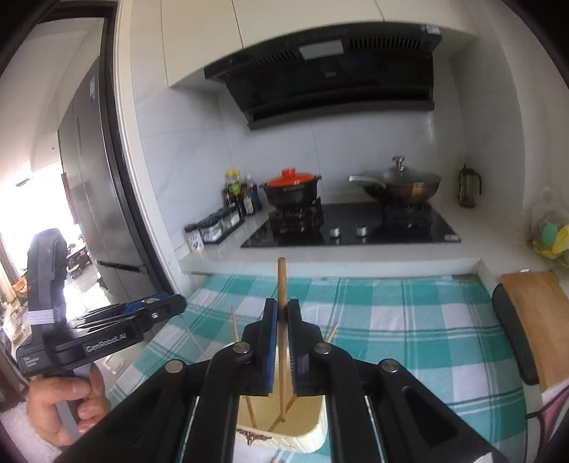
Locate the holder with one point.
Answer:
(313, 436)

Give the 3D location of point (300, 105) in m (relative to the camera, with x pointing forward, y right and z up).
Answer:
(0.816, 0.088, 0.620)

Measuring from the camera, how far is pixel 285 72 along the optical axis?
672mm

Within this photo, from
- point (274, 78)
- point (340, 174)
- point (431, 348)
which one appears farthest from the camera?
point (340, 174)

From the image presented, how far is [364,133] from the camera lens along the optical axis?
867mm

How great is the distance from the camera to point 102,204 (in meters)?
0.771

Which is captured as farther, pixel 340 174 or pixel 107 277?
pixel 107 277

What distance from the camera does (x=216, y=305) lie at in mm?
592

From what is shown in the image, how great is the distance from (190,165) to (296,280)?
67.2 cm

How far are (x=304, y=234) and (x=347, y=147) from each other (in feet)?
1.681

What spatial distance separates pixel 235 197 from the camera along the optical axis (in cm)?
107.5

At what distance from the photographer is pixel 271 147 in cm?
104.6

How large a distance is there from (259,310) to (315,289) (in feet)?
0.517

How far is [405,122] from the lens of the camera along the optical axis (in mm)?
768

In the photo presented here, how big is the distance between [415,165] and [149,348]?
124.7 cm

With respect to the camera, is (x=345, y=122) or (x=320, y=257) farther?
(x=345, y=122)

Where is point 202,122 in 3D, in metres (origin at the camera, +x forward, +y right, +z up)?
(0.902, -0.383, 0.607)

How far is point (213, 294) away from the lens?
64.4 centimetres
